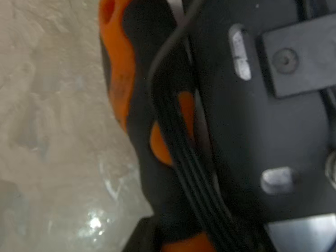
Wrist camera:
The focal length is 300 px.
Can you tell how far the surface at 254,183 is from the camera? In inches, please.
3.4 in

Is the surface at 73,91 less than 9 in out from the lens?
yes

How far away from the viewer does the surface at 310,65 sit? In inches, please.
2.9 in

Give me the range from the camera to the surface at 206,219. In inches, please.
3.1 in

depth of the surface at 254,26
In inches, please.
3.2 in

Depth reading at the surface at 16,178? In inches, please.
4.9 in

Work out how far the surface at 19,230 is from the camera's viewpoint. In inches, please.
4.9 in

